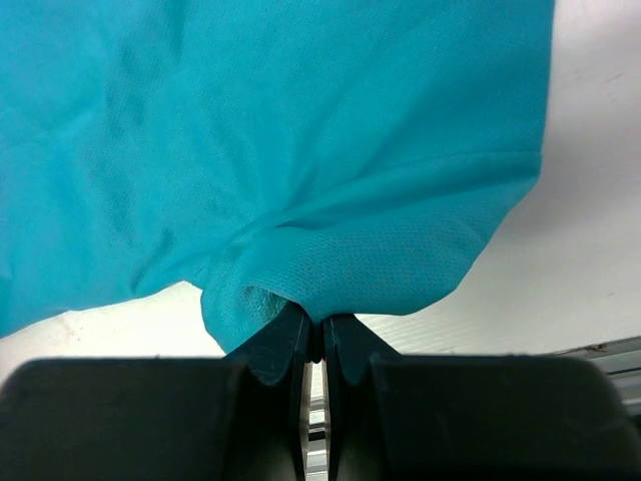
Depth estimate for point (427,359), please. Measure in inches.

1.3 in

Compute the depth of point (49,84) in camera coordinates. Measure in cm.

19.7 cm

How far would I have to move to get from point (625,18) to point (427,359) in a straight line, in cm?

17.3 cm

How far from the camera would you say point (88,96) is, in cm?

19.4 cm

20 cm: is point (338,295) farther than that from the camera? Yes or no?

No

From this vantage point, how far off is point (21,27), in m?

0.191 m

